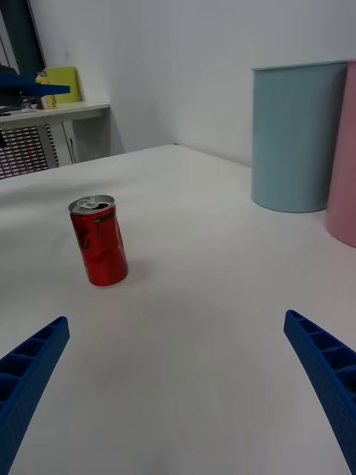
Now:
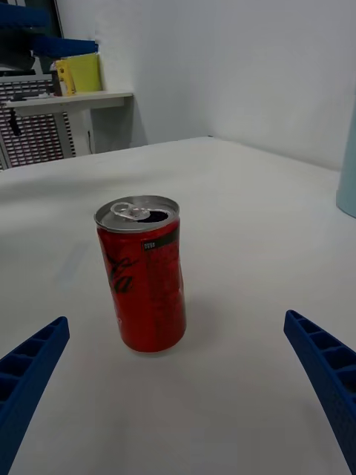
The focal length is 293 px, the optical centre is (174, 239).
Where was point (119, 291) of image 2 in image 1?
[84, 248]
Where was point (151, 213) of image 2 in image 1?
[99, 204]
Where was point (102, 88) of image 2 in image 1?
[81, 99]
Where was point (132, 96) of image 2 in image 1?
[108, 108]
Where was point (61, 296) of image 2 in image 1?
[51, 264]
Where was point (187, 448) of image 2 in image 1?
[120, 323]
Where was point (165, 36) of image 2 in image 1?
[133, 57]
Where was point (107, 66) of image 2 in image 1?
[85, 79]
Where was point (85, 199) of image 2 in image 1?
[67, 201]
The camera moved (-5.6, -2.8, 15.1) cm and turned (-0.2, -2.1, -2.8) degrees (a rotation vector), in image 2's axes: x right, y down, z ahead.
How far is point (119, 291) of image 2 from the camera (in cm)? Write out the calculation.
Match in image 1: (84, 248)
Lens distortion: small
With the camera's turn undone = (84, 248) rotated by (0.2, 2.1, 2.8) degrees = (95, 243)
Disparity in y = 243 - 291 = -48 px
Pixels from centre = 243 - 239 = 4 px
Depth = (focal length * move down - pixels from centre * move ahead) / disparity = (293 * (-2.8) - 4 * 15.1) / (-48) = (-820.4 - 60.4) / (-48) = -880.8 / (-48) = 18.3 cm
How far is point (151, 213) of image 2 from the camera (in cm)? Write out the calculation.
Match in image 1: (99, 204)
Lens distortion: small
With the camera's turn undone = (99, 204) rotated by (0.2, 2.1, 2.8) degrees = (112, 200)
Disparity in x = 112 - 151 = -39 px
Pixels from centre = 112 - 174 = -62 px
Depth = (focal length * move right - pixels from centre * move ahead) / disparity = (293 * (-5.6) - (-62) * 15.1) / (-39) = (-1640.8 - (-936.2)) / (-39) = -704.6 / (-39) = 18.1 cm
